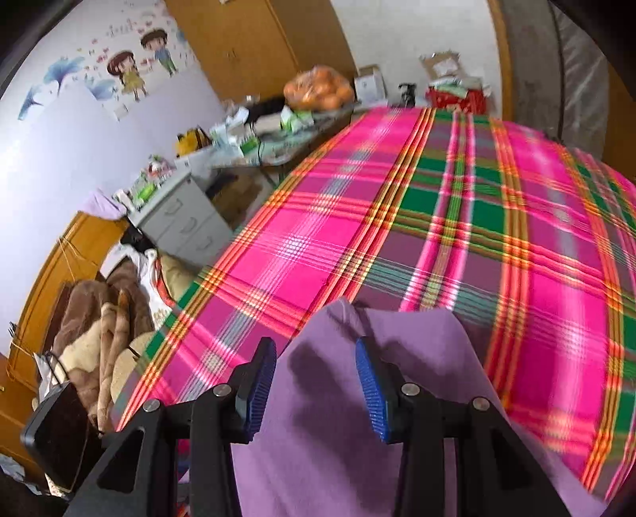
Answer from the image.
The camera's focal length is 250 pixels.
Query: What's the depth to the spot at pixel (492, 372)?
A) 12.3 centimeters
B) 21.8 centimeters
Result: A) 12.3 centimeters
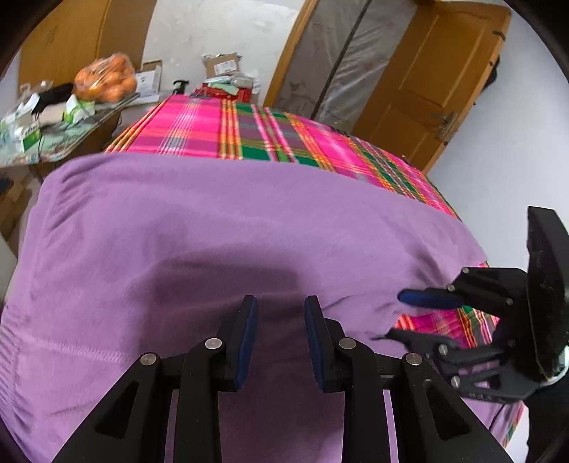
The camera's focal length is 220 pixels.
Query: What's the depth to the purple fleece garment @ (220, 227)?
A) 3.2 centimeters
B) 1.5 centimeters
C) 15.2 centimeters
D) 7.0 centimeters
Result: C) 15.2 centimeters
